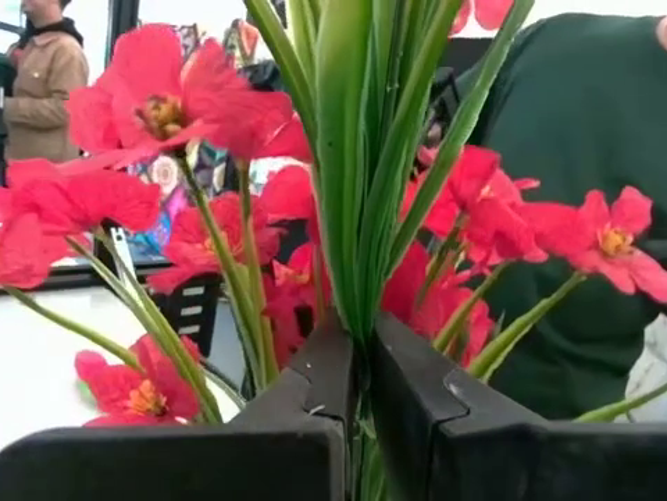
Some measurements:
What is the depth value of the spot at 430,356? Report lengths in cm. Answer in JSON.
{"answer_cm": 7.9}

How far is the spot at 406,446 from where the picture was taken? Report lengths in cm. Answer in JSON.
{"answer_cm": 7.0}

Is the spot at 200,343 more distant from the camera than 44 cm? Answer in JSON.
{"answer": true}

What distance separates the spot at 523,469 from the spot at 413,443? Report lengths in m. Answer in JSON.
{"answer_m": 0.031}

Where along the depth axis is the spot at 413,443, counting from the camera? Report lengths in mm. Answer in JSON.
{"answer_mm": 67}

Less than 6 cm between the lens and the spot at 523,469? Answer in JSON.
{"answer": true}

